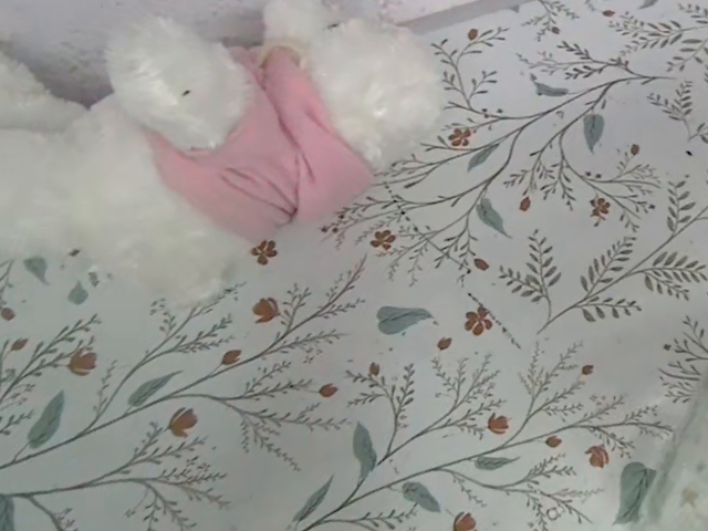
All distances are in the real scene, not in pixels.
Question: So how far is the spot at (283, 64) from the spot at (311, 27)? Reply in plain English.
Answer: Straight-line distance, the spot at (283, 64) to the spot at (311, 27): 30 millimetres.

Question: Looking at this photo, is the spot at (283, 64) or the spot at (641, 523) farther from where the picture was taken? Reply in plain English.
Answer: Checking the spot at (283, 64) against the spot at (641, 523), the farther from the camera turns out to be the spot at (283, 64).

Question: Is the spot at (676, 124) farther from the camera than the spot at (16, 206)?
Answer: Yes.

Question: Depth estimate for the spot at (311, 27), please. Reply in plain English.
Answer: The image puts the spot at (311, 27) at a depth of 419 millimetres.

